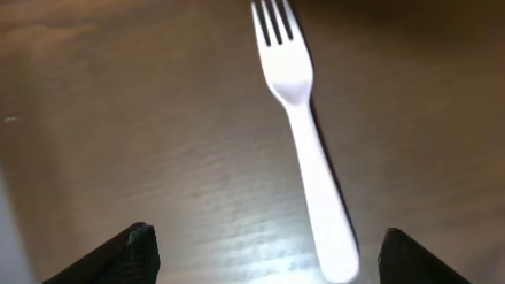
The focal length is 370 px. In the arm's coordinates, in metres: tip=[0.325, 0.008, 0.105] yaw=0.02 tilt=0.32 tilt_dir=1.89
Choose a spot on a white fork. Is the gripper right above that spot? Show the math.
White fork: at (301, 133)
Spot straight below the gripper: (285, 157)
Error right in the image ≈ 0.009 m
Error up in the image ≈ 0.014 m
Image right, in the arm's axes = (cos(yaw), sin(yaw)) = (cos(0.02), sin(0.02)) = (1.000, 0.020)
Image up, in the arm's axes = (-sin(yaw), cos(yaw)) = (-0.020, 1.000)
Move = error right × image right + error up × image up = 0.009 × (1.000, 0.020) + 0.014 × (-0.020, 1.000) = (0.009, 0.014) m
Target = tip + move = (0.325, 0.008) + (0.009, 0.014) = (0.334, 0.022) m
Distance to move = √(0.009² + 0.014²) = 0.017 m
Lined up (within 0.02 m)? 0.017 < 0.02, so yes
